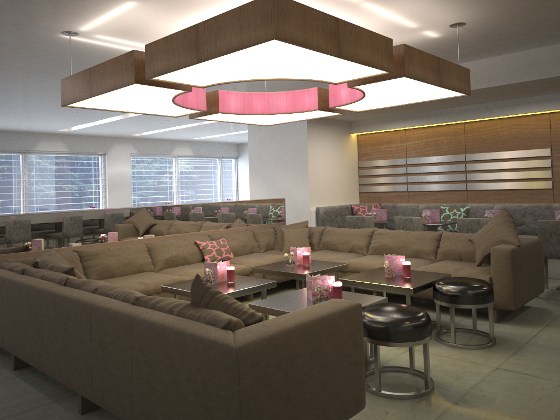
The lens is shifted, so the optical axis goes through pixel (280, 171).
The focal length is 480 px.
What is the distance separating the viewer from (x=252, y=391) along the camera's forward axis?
171cm

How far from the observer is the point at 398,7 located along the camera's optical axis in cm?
366

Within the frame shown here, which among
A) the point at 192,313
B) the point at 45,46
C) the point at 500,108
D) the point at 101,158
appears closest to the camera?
the point at 192,313

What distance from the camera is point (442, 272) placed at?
167 inches

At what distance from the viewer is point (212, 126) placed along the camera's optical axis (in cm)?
1038

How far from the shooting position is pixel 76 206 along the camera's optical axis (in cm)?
1119

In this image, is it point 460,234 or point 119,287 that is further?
point 460,234

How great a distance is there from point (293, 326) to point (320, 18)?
1.61 metres

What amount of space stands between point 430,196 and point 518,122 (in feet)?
5.15

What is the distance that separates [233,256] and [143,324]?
3.22m

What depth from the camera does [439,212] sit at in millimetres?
6817

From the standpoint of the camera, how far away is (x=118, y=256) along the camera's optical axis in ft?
14.6

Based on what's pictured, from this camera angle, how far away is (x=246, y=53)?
8.65 feet

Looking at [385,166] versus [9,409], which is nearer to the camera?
[9,409]

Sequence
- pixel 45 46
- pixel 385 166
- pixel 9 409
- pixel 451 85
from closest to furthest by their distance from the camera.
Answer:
pixel 9 409, pixel 451 85, pixel 45 46, pixel 385 166

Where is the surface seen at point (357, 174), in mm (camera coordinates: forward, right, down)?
(7930, 1269, 46)

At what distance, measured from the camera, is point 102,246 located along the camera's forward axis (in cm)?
467

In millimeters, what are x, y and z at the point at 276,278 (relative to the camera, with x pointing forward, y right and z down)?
(5208, -32, 1143)

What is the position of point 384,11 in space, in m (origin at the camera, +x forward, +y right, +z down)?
(3.73, 0.80, -1.24)

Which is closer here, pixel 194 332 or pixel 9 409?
pixel 194 332

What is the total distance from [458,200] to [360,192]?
1627mm

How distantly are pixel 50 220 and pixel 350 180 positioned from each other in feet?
15.4

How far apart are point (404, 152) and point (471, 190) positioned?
3.83ft
